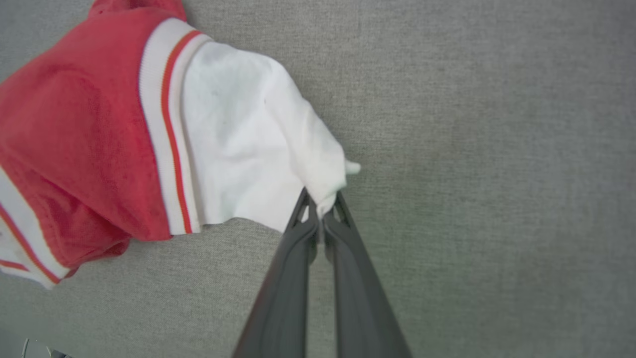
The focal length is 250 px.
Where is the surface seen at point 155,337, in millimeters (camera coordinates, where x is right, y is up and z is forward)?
(-108, -109, 158)

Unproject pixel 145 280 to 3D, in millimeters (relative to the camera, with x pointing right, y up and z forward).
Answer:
(-114, -69, 158)

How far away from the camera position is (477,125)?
127mm

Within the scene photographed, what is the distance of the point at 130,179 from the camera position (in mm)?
123

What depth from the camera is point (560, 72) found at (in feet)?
0.401

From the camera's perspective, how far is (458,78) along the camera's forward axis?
5.11 inches

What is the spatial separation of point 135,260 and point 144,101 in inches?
4.33

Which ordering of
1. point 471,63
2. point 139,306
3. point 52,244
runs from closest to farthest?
point 52,244
point 471,63
point 139,306

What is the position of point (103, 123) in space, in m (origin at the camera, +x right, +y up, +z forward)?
(-0.103, 0.026, 0.114)

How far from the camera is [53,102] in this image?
10.6 cm

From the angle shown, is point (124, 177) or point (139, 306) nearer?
point (124, 177)

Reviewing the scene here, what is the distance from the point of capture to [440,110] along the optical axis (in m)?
0.130

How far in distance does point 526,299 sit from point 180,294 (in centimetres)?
19.9

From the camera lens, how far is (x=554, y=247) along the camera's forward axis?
11.8 cm

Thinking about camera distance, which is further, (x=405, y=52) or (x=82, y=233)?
(x=405, y=52)

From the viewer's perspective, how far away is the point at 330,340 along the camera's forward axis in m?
0.137

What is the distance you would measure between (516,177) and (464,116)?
0.041 meters

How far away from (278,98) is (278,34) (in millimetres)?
58

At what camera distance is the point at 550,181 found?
12.0 cm

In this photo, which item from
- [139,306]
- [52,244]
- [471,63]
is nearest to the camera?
[52,244]

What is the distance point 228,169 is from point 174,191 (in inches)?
1.23

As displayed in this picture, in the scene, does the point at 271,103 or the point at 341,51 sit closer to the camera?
the point at 271,103

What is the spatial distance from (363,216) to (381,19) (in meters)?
0.114
